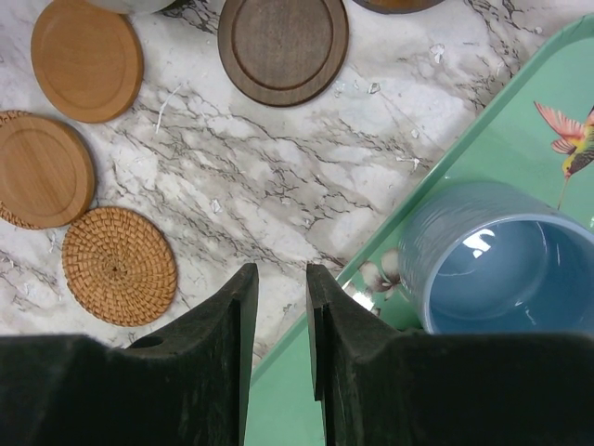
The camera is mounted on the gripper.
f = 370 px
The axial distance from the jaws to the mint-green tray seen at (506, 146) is 4.3 inches.
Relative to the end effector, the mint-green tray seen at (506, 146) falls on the right.
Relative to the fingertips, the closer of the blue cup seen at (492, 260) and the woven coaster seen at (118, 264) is the blue cup.
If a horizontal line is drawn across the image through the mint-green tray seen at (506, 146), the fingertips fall below it.
